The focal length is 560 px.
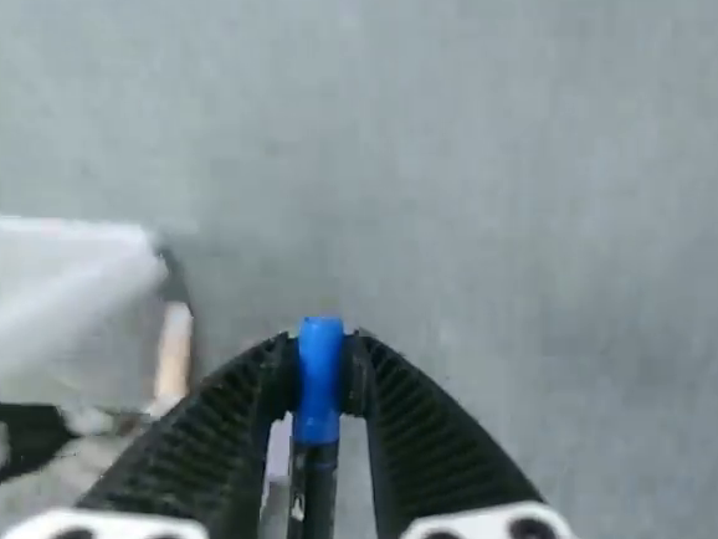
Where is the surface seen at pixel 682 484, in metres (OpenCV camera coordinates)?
(0.153, 0.102, 0.268)

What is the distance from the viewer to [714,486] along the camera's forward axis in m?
0.268

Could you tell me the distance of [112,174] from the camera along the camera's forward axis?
0.291m

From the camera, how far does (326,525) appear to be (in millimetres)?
136

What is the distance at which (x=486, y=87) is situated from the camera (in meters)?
0.300

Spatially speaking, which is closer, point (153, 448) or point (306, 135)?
point (153, 448)

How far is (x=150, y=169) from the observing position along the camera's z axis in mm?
292

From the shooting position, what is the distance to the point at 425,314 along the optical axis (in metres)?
0.278

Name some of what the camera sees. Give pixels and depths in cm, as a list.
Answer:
- blue-capped pen [318,395]: 13.2 cm

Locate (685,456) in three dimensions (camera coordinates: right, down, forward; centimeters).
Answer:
(15.5, 8.9, 27.0)

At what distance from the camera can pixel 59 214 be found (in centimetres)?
28.7

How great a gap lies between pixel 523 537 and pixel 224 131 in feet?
0.857

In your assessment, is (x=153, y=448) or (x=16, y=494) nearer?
(x=153, y=448)

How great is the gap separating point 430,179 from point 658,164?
11.8 centimetres

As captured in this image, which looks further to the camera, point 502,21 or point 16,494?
point 502,21

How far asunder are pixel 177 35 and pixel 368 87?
0.108m

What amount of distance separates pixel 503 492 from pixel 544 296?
209mm

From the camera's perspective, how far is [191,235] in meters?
0.285
